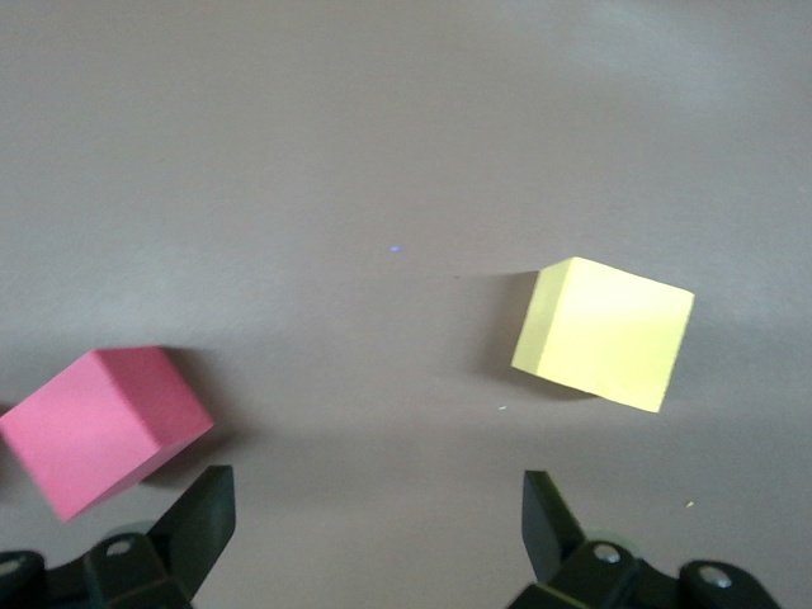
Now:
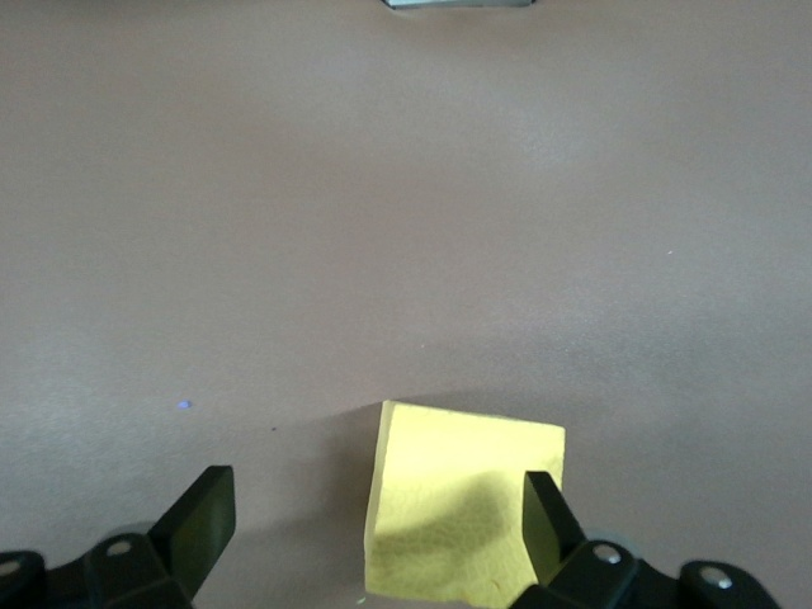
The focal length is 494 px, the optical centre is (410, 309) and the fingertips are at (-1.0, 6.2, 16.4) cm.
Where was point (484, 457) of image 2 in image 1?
[629, 315]
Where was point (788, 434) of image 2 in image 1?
out of view
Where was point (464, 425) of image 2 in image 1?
[621, 283]
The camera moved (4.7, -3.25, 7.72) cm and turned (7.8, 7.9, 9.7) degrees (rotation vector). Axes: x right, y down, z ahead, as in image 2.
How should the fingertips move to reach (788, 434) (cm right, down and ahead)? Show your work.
Same point in image 1: out of view, so can't triangulate
Depth ≈ 23.5 cm
Right of the camera ≈ 18.3 cm
Down from the camera ≈ 6.0 cm
From the fingertips = (right, down, depth) - fingertips = (18.3, 6.0, 23.5) - (-1.0, 6.2, 16.4) = (19.3, -0.2, 7.1) cm
Between the fingers? no
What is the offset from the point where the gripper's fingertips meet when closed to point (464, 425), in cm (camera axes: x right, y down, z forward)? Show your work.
Same point in image 1: (621, 283)
Lens distortion: small
Corrected for the turn = (621, 283) rotated by (-7.8, -7.9, -9.7) degrees = (543, 322)
Parallax in y = 322 - 425 = -103 px
Pixels from centre = 322 - 309 = 13 px
Depth = (focal length × move down - pixels from centre × move ahead) / parallax = (494 × (-3.25) - 13 × 7.72) / (-103) = (-1605.5 - 100.36) / (-103) = -1705.86 / (-103) = 16.6 cm
Right of the camera = (x - centre x) × depth / focal length = (464 - 410) × 16.6 / 494 = 1.8 cm
Down from the camera = (y - centre y) × depth / focal length = (425 - 309) × 16.6 / 494 = 3.9 cm
From the fingertips = (right, down, depth) - fingertips = (1.8, 3.9, 16.6) - (-1.0, 6.2, 16.4) = (2.8, -2.3, 0.2) cm
Between the fingers? no
